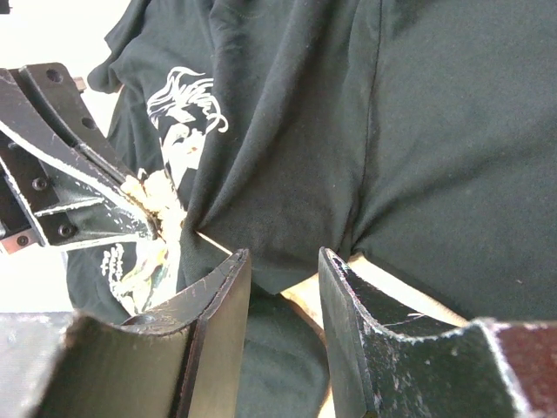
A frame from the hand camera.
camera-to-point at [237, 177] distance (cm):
18.1
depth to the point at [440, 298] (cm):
15.8
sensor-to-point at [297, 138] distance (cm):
19.4
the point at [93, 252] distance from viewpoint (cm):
40.8
